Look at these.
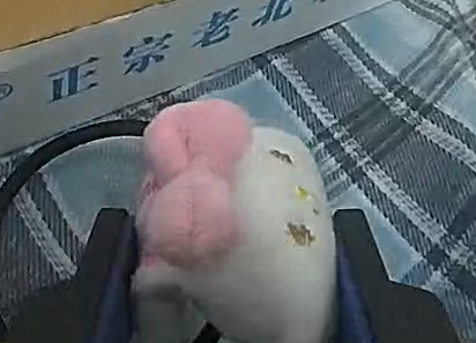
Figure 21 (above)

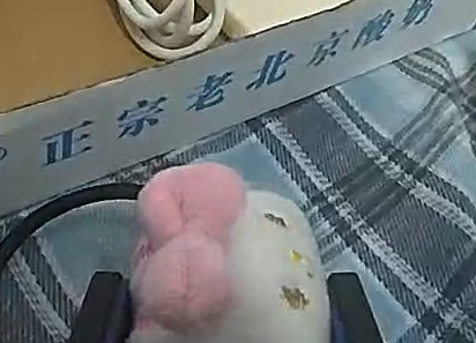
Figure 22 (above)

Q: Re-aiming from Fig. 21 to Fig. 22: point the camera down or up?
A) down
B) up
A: B
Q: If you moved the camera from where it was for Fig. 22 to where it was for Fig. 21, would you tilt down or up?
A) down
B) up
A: A
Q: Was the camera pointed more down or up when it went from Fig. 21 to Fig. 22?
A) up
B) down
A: A
